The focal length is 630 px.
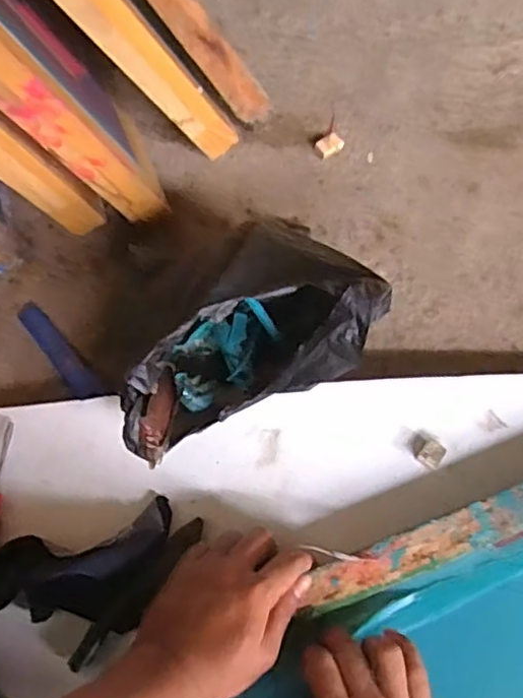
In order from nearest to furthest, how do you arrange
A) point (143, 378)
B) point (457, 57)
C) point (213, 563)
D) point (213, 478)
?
point (143, 378) → point (213, 563) → point (213, 478) → point (457, 57)

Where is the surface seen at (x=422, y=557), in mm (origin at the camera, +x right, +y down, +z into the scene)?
(127, 164, 500)

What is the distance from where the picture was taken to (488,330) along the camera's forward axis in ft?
2.041

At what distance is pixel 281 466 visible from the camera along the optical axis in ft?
1.826

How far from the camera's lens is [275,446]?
560 millimetres

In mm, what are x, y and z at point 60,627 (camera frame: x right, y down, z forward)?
(-163, 226, 509)

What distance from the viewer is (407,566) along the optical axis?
498mm

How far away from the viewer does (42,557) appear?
1.699 feet

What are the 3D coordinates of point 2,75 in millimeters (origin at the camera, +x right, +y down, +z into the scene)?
(-186, -196, 445)

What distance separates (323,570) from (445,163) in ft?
1.489

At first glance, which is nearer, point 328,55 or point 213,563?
point 213,563

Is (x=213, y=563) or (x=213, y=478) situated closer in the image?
(x=213, y=563)

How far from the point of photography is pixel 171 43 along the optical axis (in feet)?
1.801

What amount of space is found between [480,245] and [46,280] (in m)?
0.453

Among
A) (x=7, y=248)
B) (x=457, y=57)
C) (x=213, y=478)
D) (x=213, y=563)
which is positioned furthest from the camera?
(x=457, y=57)

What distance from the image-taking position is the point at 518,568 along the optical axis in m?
0.516

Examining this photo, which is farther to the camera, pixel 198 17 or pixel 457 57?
pixel 457 57

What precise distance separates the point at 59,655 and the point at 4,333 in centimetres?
30.2

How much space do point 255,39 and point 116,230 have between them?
306 mm

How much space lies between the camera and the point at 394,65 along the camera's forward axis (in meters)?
0.748

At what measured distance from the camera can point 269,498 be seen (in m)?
0.551

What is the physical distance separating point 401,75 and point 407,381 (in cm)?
39.1

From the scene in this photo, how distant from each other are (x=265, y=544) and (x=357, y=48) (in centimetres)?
58.9
